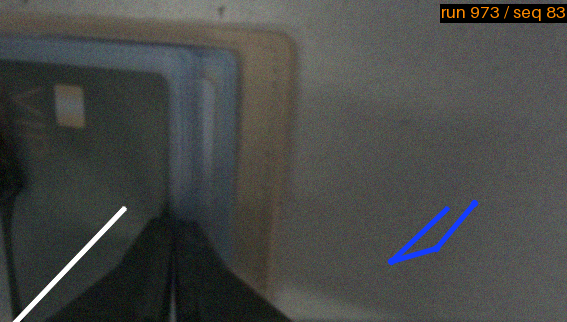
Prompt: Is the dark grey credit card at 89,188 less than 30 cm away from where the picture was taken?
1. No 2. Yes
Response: 2

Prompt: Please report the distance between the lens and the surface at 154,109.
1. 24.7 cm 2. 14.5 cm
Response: 2

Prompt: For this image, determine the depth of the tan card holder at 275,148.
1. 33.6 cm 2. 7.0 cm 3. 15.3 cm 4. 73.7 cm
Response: 3

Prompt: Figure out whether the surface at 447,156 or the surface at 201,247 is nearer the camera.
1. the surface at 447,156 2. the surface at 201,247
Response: 2

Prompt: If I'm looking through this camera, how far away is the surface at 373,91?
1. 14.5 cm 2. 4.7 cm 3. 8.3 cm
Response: 1

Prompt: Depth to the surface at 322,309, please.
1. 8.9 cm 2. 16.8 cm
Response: 2

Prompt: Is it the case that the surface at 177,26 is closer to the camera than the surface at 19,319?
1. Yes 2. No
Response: 1

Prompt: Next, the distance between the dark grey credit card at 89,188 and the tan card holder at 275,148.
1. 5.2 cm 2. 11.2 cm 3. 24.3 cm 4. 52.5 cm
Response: 1

